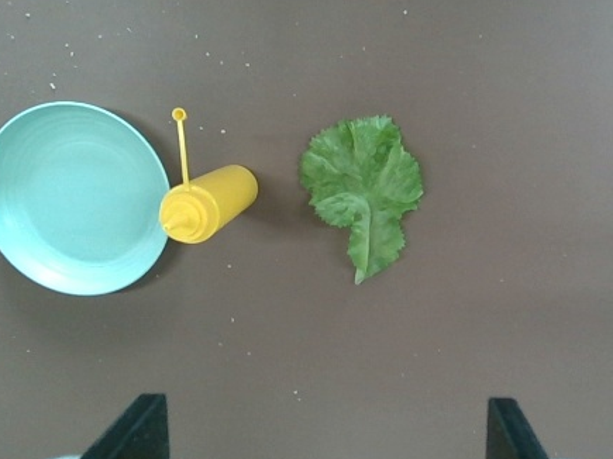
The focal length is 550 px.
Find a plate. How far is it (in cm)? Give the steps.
Position in the image: (75, 187)
Endpoints: (73, 103), (73, 293)
Span in pixels = 293 − 103 = 190 px
True span ≈ 19.5 cm
Distance from the camera = focal length × true span / span in pixels = 550 × 19.5 / 190 = 56.4 cm
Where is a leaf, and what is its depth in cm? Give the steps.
Position in the image: (360, 175)
Endpoints: (332, 127), (401, 248)
Span in pixels = √((401 − 332)² + (248 − 127)²) = 139 px
True span ≈ 14.1 cm
Distance from the camera = focal length × true span / span in pixels = 550 × 14.1 / 139 = 55.8 cm
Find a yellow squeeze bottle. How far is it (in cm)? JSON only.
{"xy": [206, 202], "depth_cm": 42.1}
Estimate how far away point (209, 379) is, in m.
0.604
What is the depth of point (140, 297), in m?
0.588
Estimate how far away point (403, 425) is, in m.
0.607
